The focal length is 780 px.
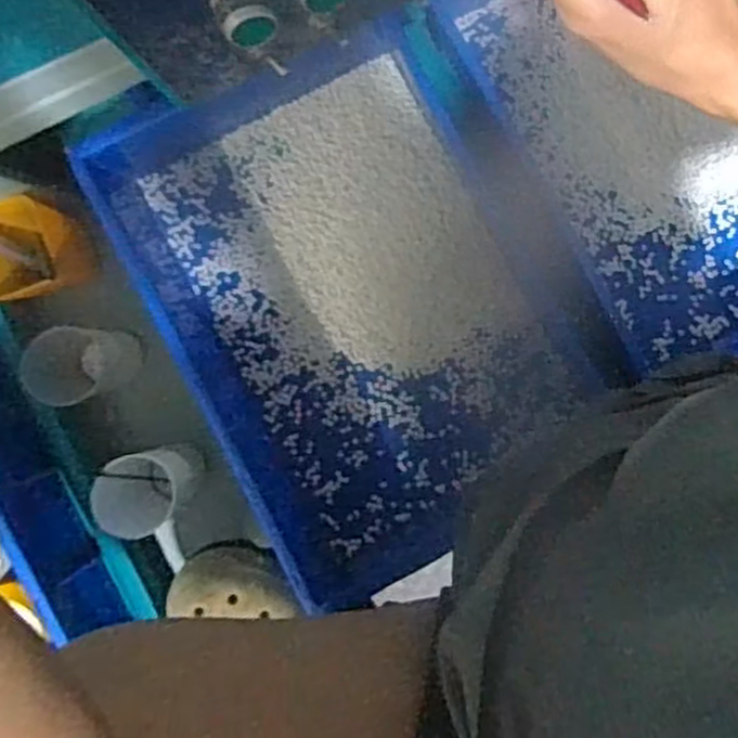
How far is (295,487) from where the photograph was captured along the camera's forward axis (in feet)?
2.341

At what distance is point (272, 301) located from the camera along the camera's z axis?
71.1 cm

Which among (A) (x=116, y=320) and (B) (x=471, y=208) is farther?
(A) (x=116, y=320)

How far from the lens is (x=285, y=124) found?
693mm

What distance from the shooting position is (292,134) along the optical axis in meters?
0.694

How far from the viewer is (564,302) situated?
0.682 meters

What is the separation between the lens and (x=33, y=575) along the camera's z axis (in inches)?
25.82

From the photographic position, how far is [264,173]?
700 millimetres

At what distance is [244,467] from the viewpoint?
0.640m

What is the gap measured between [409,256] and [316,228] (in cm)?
8.6

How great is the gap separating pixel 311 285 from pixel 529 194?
0.685 feet

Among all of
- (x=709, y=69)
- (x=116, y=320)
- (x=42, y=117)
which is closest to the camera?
(x=709, y=69)

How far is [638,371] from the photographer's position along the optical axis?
26.65 inches

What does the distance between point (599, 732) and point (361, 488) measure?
0.440 metres

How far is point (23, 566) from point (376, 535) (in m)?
0.255

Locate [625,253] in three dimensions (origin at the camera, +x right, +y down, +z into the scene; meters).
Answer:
(0.233, -0.105, 0.672)

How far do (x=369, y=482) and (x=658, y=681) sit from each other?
44.7 cm

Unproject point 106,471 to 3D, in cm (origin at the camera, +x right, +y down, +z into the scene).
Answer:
(-19.8, 7.1, 69.7)

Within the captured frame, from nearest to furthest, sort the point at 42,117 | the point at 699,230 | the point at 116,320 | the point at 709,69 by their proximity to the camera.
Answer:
1. the point at 709,69
2. the point at 42,117
3. the point at 699,230
4. the point at 116,320

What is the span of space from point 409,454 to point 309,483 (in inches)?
3.39

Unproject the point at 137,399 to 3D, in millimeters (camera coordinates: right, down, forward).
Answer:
(-203, 18, 787)

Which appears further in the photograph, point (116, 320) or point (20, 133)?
point (116, 320)
